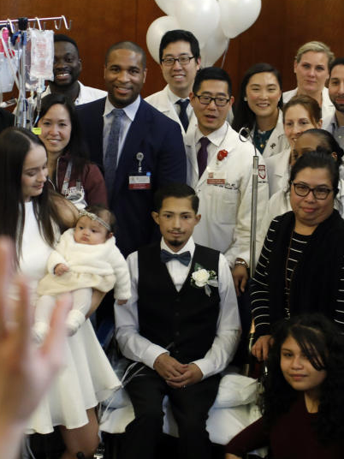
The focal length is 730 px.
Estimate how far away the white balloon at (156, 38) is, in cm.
545.7
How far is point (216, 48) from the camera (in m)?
5.492
